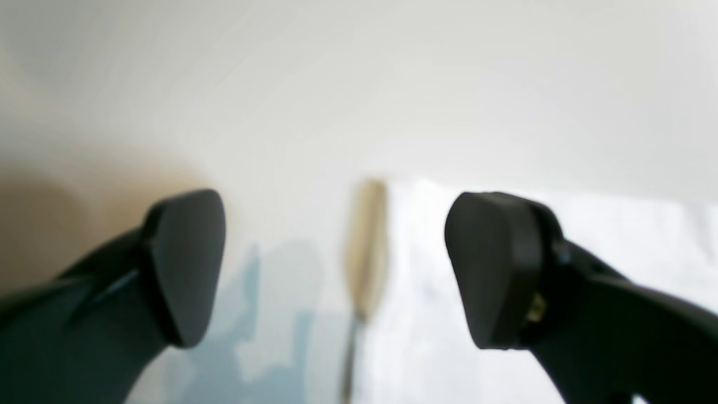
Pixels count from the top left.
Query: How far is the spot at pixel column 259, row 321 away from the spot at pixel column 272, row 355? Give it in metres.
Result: 0.017 m
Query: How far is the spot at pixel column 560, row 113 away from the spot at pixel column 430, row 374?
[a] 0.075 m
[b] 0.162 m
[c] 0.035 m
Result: b
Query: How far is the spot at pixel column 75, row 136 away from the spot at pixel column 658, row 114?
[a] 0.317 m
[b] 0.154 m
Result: a
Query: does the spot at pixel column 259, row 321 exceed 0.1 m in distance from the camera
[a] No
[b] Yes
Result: b
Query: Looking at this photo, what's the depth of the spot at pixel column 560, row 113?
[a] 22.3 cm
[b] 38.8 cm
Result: a
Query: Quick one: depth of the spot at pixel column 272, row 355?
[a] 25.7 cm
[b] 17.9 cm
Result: b
